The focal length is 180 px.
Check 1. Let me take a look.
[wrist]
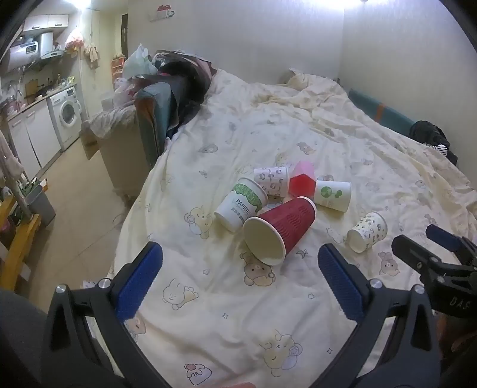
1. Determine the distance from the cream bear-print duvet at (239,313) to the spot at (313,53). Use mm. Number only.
1959
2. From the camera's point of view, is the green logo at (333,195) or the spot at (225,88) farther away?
spot at (225,88)
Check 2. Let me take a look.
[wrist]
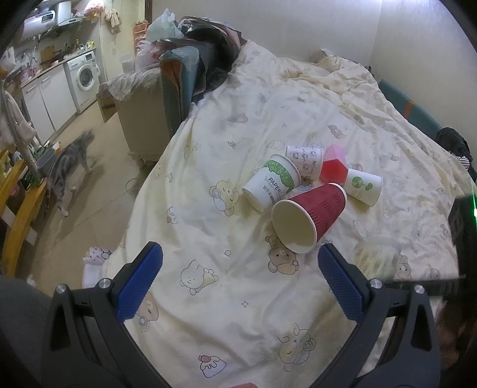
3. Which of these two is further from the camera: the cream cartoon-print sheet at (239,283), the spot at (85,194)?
spot at (85,194)
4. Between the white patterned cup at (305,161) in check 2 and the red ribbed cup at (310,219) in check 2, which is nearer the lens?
red ribbed cup
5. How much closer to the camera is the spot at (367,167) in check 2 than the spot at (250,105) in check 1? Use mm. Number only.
602
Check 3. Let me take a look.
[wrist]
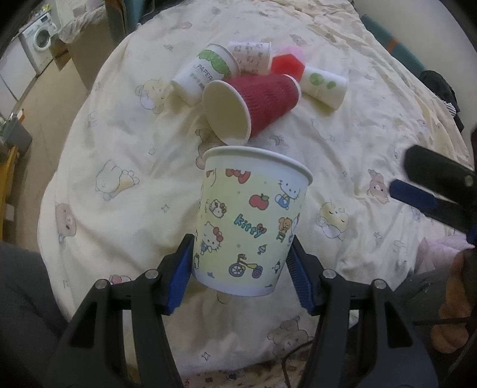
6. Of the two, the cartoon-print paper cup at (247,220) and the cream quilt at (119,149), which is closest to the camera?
cartoon-print paper cup
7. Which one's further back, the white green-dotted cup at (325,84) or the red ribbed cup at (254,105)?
white green-dotted cup
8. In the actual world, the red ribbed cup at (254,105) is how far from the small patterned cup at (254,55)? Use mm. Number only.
146
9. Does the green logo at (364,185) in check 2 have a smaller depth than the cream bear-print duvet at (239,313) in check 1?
No.
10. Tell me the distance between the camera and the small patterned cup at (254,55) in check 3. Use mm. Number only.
240
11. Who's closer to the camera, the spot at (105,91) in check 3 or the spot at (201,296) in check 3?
spot at (201,296) in check 3
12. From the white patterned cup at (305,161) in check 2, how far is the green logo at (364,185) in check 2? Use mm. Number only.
136
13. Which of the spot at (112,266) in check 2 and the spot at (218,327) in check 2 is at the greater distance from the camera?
spot at (112,266) in check 2
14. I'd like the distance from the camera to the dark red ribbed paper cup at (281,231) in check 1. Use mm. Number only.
253
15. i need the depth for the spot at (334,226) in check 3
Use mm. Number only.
210
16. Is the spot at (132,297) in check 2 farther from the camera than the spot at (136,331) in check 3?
Yes.
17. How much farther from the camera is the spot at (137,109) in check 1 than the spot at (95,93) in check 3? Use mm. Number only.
274
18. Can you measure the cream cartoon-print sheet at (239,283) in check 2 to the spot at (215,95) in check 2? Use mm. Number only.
519
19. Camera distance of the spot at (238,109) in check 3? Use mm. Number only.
181
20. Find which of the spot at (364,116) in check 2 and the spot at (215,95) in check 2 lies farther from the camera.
spot at (364,116) in check 2
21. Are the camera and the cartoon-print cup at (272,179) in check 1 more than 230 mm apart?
Yes.
